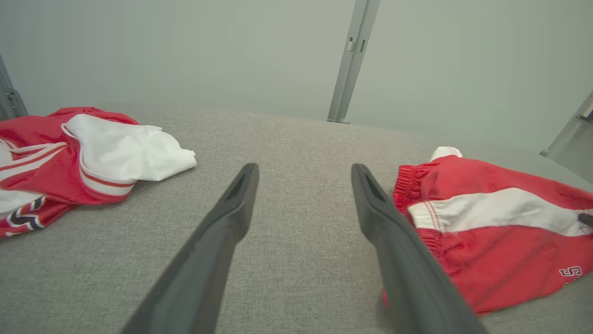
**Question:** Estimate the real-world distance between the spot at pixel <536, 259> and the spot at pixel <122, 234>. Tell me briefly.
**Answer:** Around 14.3 inches, point to point.

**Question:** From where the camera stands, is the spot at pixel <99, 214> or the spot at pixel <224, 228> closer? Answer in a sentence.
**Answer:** It's the spot at pixel <224, 228>.

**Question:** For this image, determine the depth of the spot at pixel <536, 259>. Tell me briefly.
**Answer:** Somewhere near 7.8 inches.

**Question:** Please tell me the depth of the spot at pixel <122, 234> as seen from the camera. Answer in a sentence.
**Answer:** I'd say 7.8 inches.

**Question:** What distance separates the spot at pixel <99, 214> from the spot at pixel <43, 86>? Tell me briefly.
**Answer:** 30.9 inches

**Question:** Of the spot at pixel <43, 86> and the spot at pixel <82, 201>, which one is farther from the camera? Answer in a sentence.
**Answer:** I'd go with the spot at pixel <43, 86>.

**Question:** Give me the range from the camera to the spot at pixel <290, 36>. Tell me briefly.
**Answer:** About 25.5 inches from the camera.

